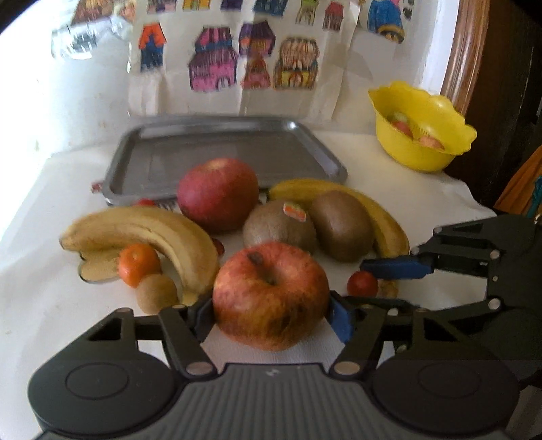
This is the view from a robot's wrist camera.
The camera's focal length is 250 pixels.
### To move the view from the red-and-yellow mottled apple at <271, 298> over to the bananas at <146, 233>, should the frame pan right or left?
left

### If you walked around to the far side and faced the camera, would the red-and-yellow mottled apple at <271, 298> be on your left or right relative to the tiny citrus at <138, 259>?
left

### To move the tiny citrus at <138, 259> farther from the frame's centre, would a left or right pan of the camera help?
right

